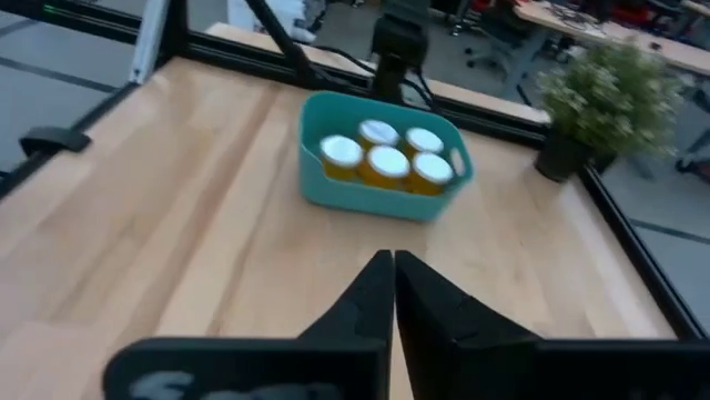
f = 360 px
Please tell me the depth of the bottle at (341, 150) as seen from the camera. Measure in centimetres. 39.4 centimetres
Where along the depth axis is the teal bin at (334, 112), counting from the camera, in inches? 18.4 inches
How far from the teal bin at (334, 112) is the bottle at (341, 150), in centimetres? 9.5 centimetres
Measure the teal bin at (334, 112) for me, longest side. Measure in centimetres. 21.7 centimetres
